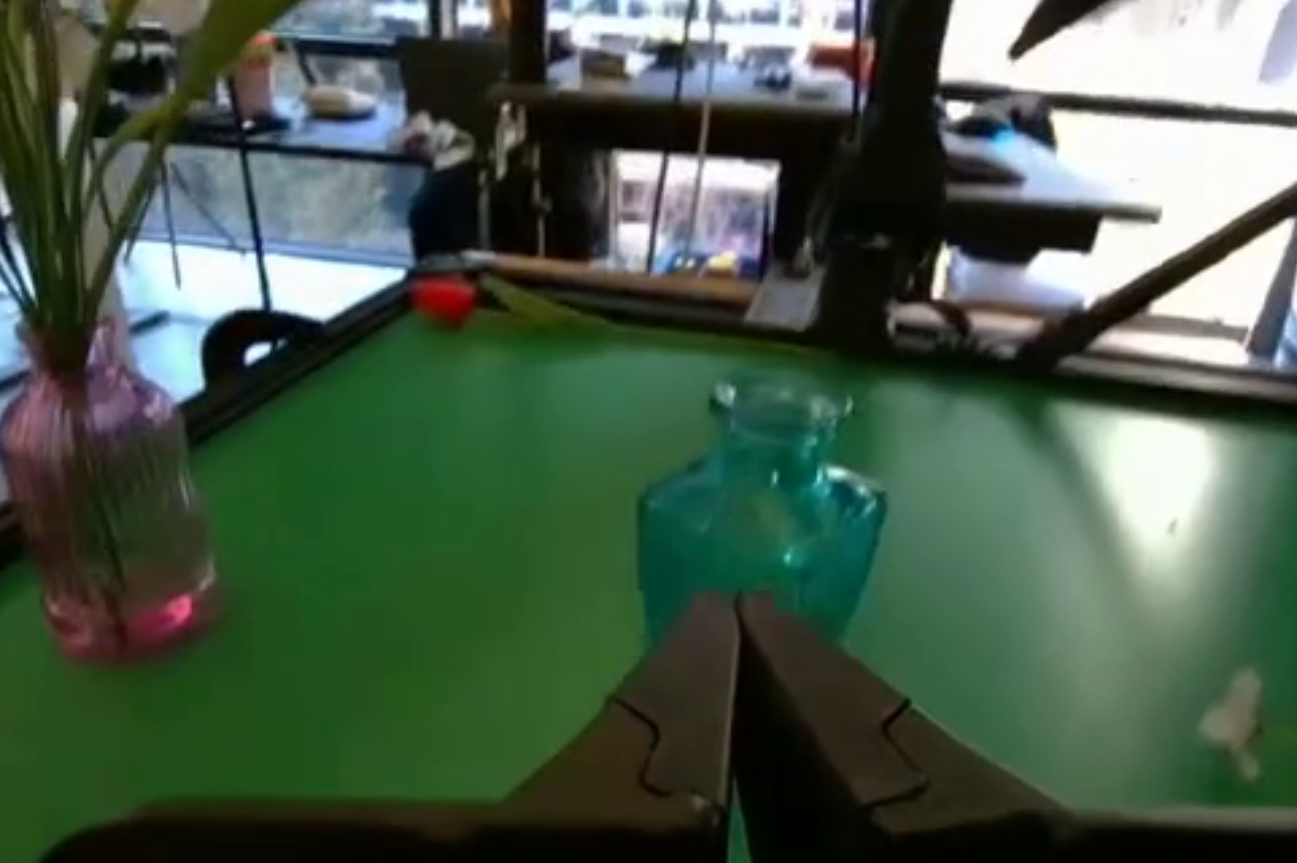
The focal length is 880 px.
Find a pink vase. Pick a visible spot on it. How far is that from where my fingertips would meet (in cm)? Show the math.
Where the fingertips would meet: pixel (733, 633), depth ≈ 11.0 cm
Pink vase: pixel (90, 430), depth ≈ 30.7 cm
Forward = object depth − fingertip depth = 30.7 − 11.0 = 19.7 cm
Right of the fingertips ≈ -20.9 cm
Down from the fingertips ≈ -3.7 cm
Straight-line distance = √(forward² + right² + down²) = √(19.7² + (-20.9)² + (-3.7)²) = 29.0 cm
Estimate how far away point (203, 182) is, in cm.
326.4
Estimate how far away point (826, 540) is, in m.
0.288
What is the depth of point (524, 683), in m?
0.346
